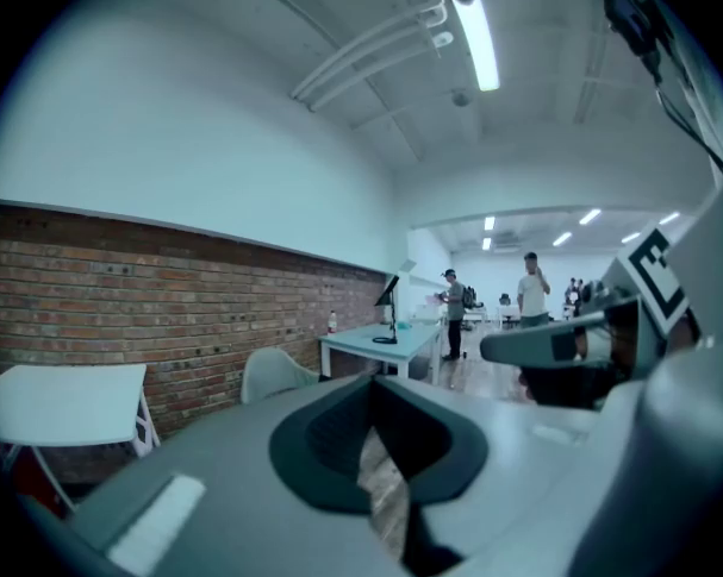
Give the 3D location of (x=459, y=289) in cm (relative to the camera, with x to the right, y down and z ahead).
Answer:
(176.5, 2.0, 299.5)

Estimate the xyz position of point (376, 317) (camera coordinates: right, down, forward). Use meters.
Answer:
(0.202, 0.376, 2.324)

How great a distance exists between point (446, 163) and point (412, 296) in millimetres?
2259

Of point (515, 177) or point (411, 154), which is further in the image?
point (411, 154)

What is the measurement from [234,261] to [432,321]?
2473 mm

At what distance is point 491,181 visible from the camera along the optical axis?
5.736 ft

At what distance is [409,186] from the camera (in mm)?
2433

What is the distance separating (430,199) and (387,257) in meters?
1.029

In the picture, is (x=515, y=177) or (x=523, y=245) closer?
(x=515, y=177)

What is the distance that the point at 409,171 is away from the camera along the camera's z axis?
244.8 centimetres

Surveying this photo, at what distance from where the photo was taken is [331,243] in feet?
4.850

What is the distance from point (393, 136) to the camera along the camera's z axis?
190.4 cm

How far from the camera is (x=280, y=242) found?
42.95 inches

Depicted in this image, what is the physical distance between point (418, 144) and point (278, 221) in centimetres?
237.5

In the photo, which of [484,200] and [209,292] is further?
[484,200]

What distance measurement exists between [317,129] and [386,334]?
2013mm

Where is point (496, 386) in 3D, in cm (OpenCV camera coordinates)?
(163.6, 119.9, 170.9)

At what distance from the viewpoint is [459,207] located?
2002mm

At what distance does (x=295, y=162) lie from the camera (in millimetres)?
1153

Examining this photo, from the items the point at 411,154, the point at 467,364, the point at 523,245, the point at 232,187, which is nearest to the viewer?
the point at 232,187

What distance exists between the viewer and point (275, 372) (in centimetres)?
96.0

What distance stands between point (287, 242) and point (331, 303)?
72.3 centimetres

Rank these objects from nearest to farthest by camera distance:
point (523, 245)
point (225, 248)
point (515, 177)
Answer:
point (225, 248) → point (515, 177) → point (523, 245)
